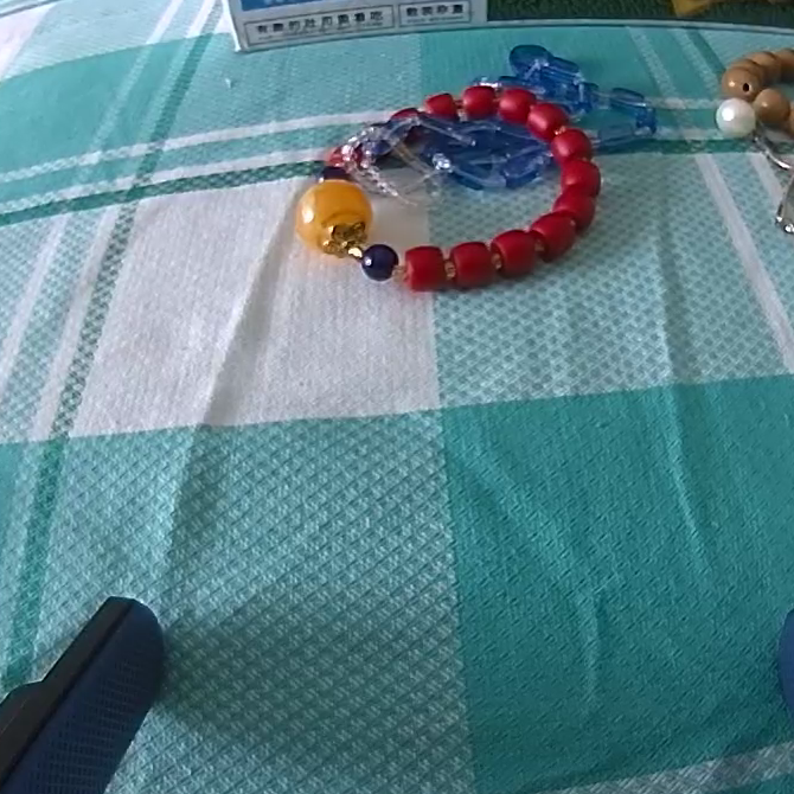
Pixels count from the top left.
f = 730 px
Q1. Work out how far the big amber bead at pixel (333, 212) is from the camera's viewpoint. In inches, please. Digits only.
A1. 6

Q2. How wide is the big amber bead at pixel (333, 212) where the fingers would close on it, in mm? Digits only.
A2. 16

